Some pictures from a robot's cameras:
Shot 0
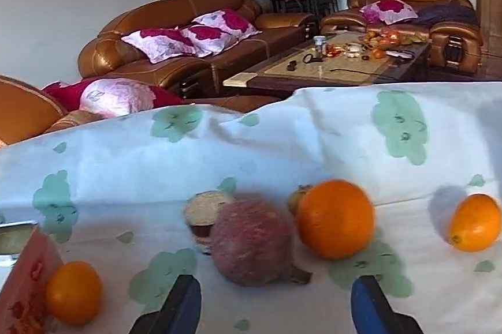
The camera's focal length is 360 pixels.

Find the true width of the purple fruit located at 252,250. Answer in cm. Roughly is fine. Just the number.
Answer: 4
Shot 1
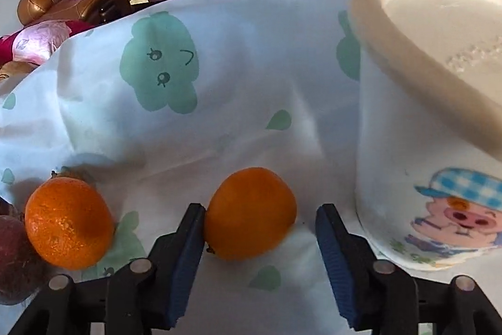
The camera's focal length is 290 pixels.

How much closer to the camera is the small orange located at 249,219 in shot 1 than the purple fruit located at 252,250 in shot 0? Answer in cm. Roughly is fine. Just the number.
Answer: 7
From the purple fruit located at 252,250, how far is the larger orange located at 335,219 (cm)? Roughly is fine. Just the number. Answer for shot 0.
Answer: 5
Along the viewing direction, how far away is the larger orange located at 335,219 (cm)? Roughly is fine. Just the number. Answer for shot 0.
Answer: 20
